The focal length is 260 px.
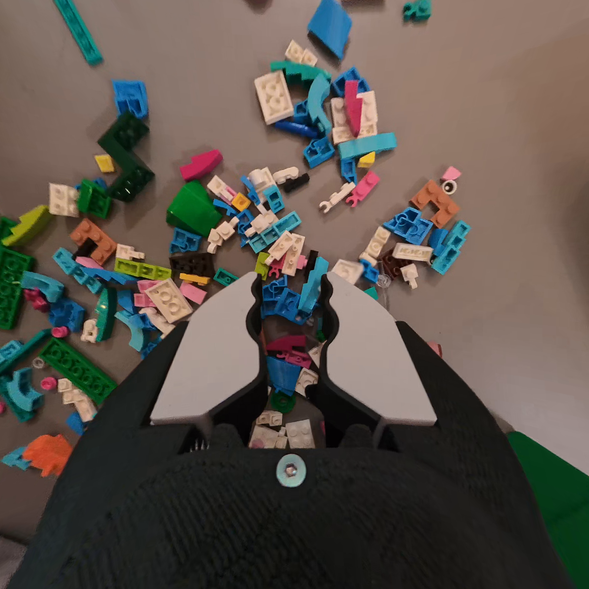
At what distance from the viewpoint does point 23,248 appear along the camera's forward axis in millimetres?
155

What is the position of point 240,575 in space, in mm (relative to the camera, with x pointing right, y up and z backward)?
(-8, -42, -39)

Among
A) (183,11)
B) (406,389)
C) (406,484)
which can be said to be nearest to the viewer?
(406,484)

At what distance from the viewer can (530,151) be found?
5.78 inches

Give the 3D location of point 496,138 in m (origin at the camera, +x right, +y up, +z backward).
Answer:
(0.115, 0.089, -0.146)

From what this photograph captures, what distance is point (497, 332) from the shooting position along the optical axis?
0.529 feet

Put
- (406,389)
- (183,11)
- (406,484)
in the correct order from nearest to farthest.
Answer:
(406,484) < (406,389) < (183,11)

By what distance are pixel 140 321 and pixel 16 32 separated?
0.570ft

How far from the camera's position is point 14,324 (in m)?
0.161

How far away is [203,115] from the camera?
14.6 cm

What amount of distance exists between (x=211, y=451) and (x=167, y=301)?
0.393 feet

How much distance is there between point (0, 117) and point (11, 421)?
18.8 centimetres

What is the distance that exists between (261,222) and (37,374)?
17.4cm

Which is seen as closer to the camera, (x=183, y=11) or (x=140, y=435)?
(x=140, y=435)

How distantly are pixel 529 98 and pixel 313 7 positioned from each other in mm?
130

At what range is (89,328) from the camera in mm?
157

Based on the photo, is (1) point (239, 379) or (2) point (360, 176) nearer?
(1) point (239, 379)

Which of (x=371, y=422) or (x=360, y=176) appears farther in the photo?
(x=360, y=176)

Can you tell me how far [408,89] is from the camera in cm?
14.3

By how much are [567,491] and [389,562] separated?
6.13 inches

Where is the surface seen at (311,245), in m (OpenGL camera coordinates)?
(0.010, 0.030, -0.155)

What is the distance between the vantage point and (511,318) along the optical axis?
6.30 inches

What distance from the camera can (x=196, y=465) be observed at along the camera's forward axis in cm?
5.1
